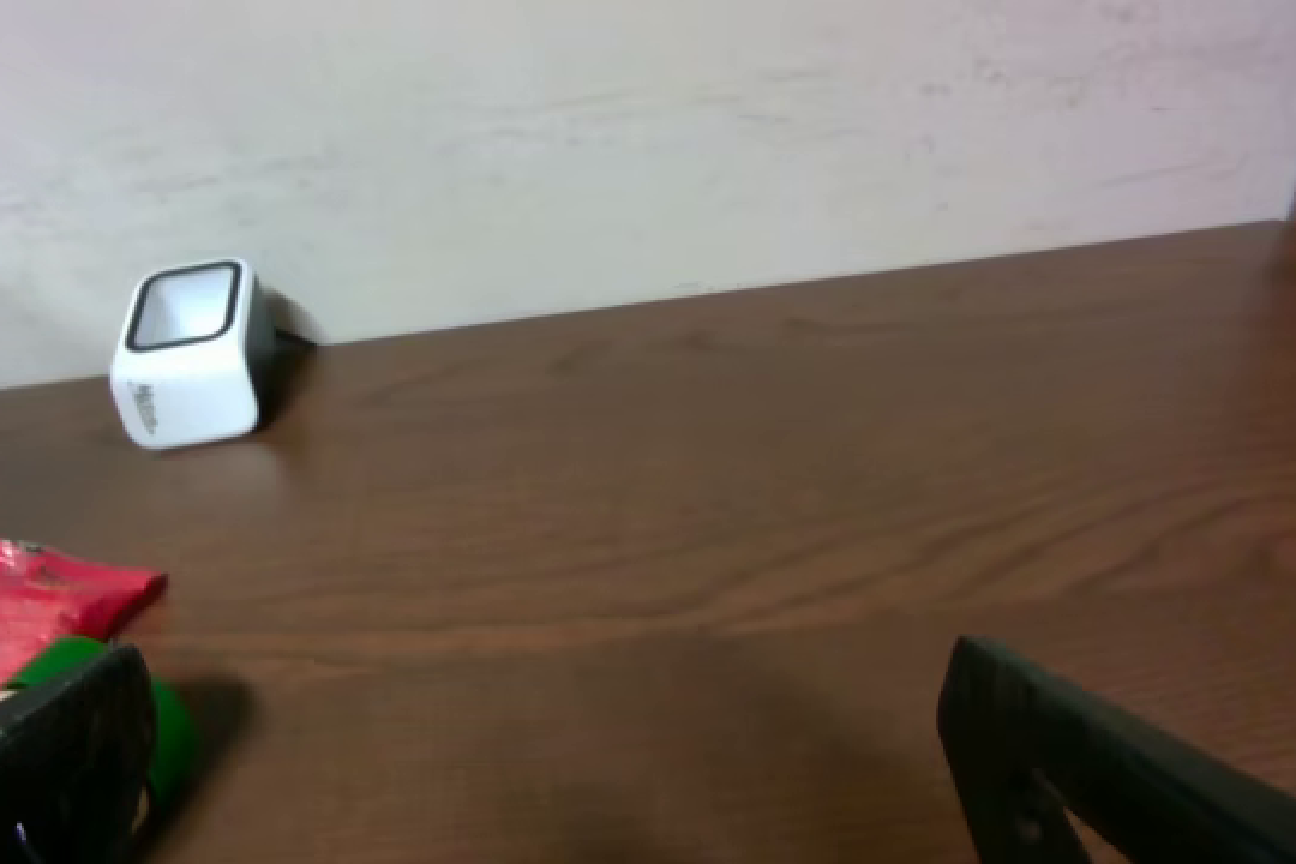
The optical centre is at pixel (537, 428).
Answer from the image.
x, y, z in centimeters of the package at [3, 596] relative to the camera (x right, y down, z forward)? (-23.6, 7.4, 34.1)
pos of the white cube scanner relative to cam, x right, y down, z forward, in centimeters (-21.7, -5.7, 49.3)
